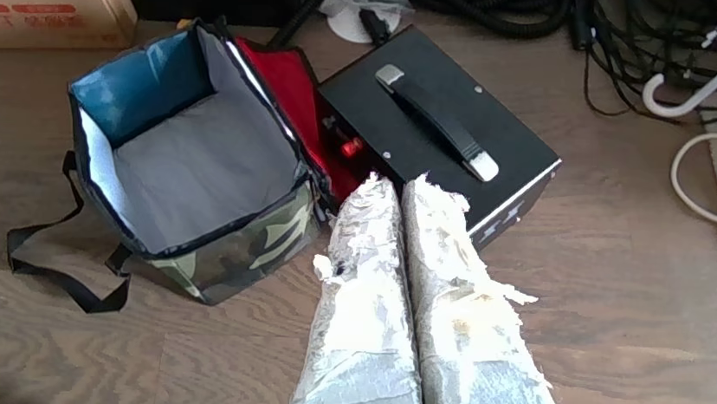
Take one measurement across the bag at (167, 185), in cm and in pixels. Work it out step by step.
Real span ≈ 33.4 cm
Edge pixels: (112, 60), (219, 301)
Span in pixels = √((219 - 112)² + (301 - 60)²) = 264 px
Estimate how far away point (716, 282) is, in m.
0.73
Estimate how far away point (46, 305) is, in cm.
74.2
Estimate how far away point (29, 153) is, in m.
0.84
